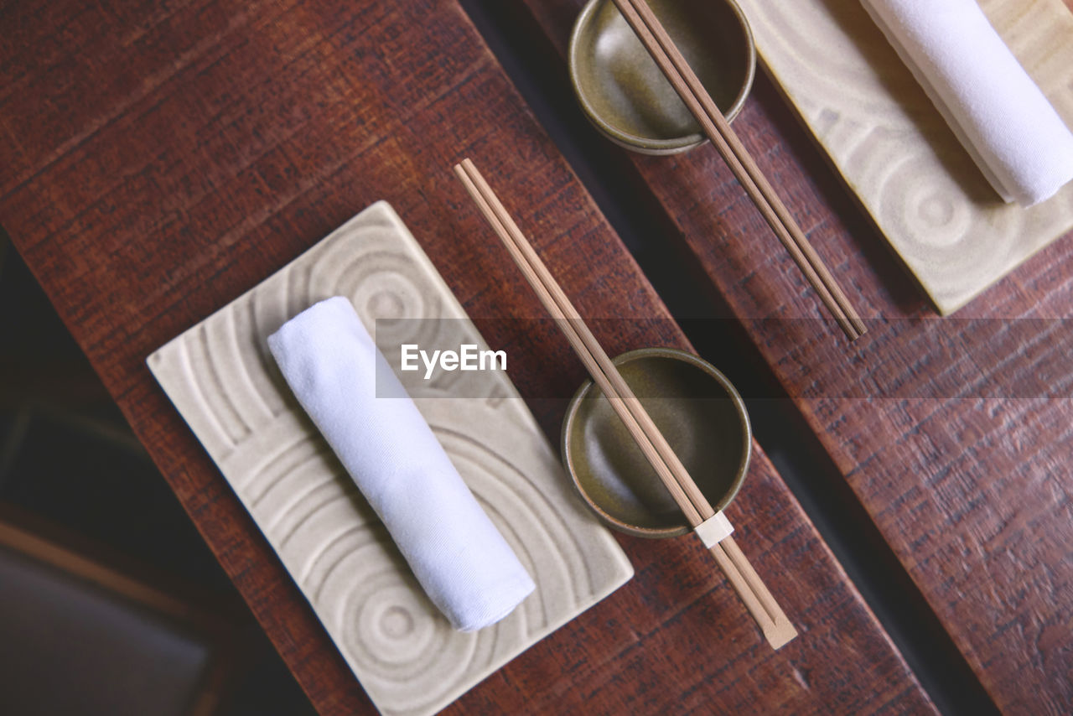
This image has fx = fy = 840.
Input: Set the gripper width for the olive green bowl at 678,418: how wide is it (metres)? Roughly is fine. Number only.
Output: 0.08
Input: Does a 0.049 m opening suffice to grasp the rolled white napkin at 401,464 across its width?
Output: yes
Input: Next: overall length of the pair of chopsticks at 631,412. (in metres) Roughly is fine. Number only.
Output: 0.22
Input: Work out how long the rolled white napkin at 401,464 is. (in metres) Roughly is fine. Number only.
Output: 0.14
